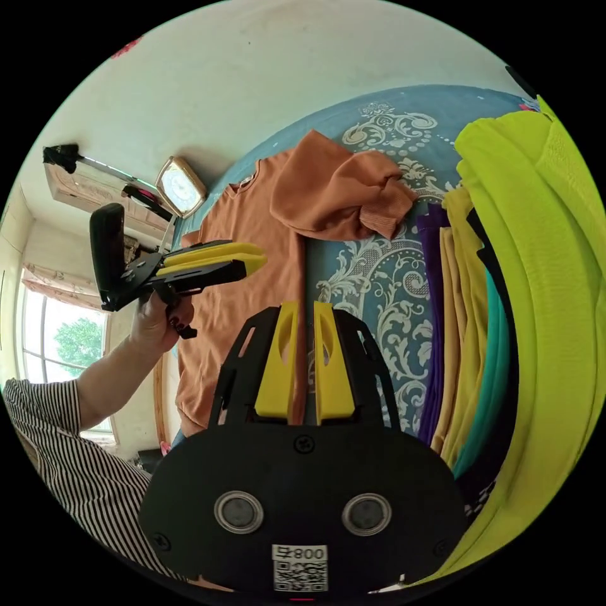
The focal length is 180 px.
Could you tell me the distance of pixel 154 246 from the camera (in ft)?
5.974

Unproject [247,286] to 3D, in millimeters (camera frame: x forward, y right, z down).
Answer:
(392, -135, -50)

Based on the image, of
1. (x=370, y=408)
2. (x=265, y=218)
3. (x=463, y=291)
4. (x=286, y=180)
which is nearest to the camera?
(x=370, y=408)

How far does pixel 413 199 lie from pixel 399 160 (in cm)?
12.2

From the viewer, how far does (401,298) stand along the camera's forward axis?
21.1cm

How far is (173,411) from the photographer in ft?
6.768

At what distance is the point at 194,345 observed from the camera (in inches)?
19.61

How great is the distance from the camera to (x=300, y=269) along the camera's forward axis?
29.6cm

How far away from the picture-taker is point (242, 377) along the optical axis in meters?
0.069

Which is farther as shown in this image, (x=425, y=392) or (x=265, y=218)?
(x=265, y=218)

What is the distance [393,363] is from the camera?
19.9 centimetres

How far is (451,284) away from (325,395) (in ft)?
0.628

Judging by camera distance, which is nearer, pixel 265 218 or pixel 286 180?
pixel 286 180

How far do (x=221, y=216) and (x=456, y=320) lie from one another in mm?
771

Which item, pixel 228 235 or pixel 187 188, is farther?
pixel 187 188

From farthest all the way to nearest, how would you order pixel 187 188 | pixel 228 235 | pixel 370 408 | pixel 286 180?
1. pixel 187 188
2. pixel 228 235
3. pixel 286 180
4. pixel 370 408

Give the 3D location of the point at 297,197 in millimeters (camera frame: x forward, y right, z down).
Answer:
(301, -17, -212)

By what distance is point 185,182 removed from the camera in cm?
74.8

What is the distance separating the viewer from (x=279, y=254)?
35.3 cm

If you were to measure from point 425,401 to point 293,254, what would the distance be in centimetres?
30.4

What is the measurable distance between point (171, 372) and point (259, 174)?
3.031 metres

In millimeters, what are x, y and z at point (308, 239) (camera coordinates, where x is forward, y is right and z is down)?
(319, 6, -128)

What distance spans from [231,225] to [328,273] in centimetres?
43.0
